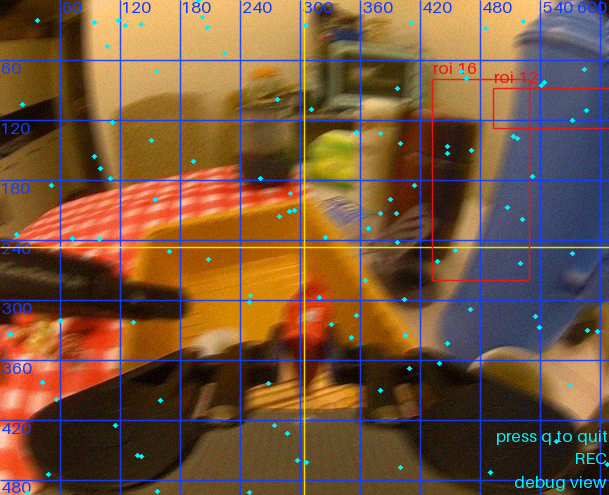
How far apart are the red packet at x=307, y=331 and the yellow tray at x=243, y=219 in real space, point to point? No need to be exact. 24 centimetres
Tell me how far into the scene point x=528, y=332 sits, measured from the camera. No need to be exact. 17 centimetres
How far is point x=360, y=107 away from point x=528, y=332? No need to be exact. 36 centimetres
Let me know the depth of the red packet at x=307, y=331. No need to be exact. 12 centimetres
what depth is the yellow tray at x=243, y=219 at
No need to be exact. 33 centimetres
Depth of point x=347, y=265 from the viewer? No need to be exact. 25 centimetres
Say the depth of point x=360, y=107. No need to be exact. 37 centimetres
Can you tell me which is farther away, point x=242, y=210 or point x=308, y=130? point x=308, y=130
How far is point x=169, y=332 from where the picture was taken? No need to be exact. 25 centimetres
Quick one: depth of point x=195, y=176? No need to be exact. 60 centimetres
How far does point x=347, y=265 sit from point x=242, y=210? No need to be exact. 15 centimetres
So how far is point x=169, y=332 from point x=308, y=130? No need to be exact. 124 centimetres
